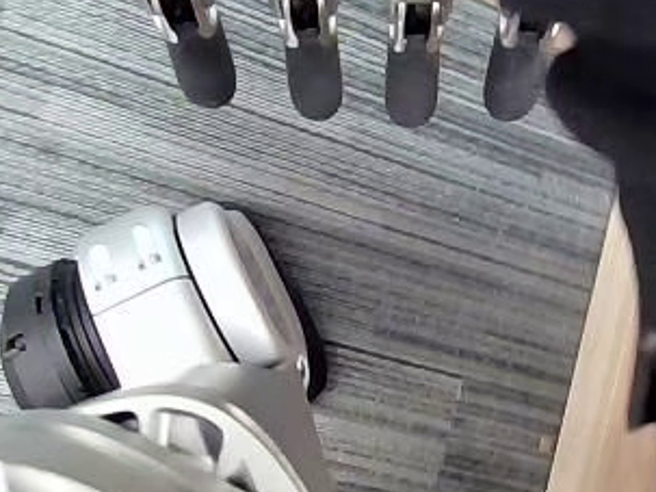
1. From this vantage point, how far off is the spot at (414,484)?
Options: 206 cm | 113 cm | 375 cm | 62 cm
62 cm
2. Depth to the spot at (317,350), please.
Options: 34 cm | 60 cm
60 cm
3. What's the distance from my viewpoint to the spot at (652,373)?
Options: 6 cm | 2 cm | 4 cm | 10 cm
6 cm
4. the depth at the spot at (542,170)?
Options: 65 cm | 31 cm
65 cm
